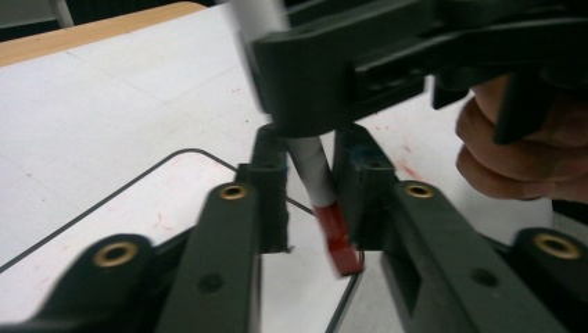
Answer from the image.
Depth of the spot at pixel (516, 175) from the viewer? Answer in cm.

Around 13.5 cm.

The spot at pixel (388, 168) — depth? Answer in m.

Around 0.075 m.

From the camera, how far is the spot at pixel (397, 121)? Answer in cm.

Around 32.0 cm.

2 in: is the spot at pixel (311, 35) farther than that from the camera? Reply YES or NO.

YES.

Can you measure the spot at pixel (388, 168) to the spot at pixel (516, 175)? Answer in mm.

Around 98 mm.

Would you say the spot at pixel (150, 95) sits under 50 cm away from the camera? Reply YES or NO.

YES.

